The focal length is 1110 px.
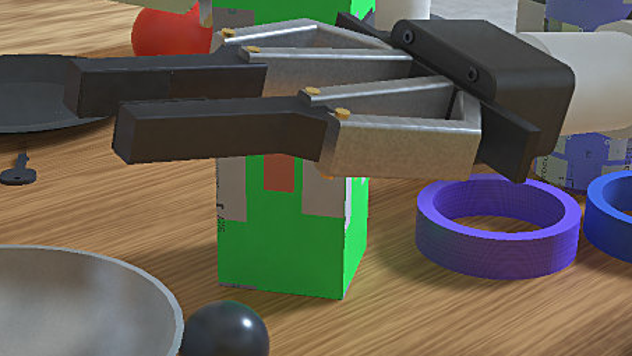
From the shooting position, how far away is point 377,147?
329mm

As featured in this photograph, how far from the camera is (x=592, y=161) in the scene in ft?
2.255

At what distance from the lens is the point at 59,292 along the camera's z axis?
1.667 ft

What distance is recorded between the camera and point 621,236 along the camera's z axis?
0.613 metres

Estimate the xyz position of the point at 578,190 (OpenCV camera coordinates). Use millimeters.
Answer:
(167, 8, 698)

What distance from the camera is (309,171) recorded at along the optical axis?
0.547m

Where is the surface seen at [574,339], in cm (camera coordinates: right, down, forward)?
(12.6, 7.9, 53.5)

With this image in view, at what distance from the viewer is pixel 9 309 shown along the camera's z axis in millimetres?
509

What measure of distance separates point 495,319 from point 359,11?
0.547ft

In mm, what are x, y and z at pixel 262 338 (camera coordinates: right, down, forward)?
(-23, 69, 481)

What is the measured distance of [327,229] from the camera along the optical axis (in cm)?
55.7

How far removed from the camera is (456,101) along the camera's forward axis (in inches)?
14.52

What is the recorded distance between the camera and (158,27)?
2.834 ft
